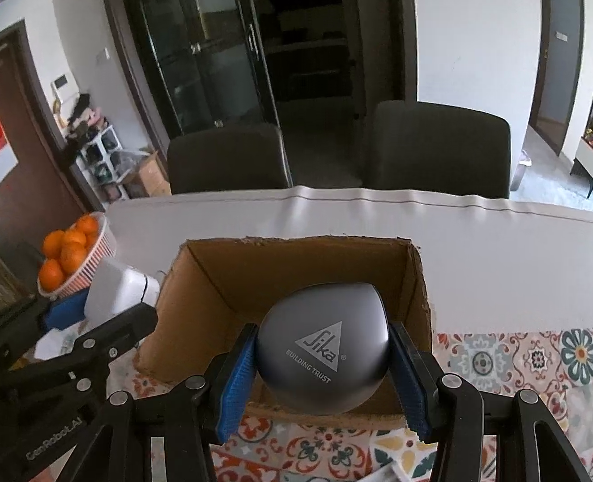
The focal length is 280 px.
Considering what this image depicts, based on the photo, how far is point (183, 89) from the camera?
54.12 inches

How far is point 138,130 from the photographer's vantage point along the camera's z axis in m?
1.495

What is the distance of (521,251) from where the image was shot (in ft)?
1.146

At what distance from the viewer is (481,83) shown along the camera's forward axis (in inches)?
34.56

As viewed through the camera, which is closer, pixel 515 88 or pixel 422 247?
pixel 422 247

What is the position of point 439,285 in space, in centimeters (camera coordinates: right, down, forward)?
(20.1, 6.1, 34.8)

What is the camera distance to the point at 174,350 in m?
0.239

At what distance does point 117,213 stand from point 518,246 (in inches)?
37.94

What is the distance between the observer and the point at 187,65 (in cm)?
124.8

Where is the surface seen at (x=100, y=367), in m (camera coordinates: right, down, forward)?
(-0.088, 0.052, 0.088)

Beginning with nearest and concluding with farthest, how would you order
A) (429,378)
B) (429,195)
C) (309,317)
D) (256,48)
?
(429,378), (309,317), (429,195), (256,48)

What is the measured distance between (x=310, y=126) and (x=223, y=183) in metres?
2.072

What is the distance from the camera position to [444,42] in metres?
0.804

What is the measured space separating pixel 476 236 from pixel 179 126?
5.664 feet

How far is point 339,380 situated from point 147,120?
1842mm

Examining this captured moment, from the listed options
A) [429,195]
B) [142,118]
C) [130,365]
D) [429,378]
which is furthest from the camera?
[142,118]

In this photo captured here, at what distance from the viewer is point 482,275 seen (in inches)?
13.40

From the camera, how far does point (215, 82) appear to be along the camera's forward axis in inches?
51.82

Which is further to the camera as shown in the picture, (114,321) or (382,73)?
(382,73)

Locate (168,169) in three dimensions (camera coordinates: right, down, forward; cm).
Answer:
(-35.9, -20.3, 69.8)

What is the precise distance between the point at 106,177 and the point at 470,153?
6.659 feet

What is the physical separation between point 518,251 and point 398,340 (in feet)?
1.374

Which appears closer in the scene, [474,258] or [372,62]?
[474,258]
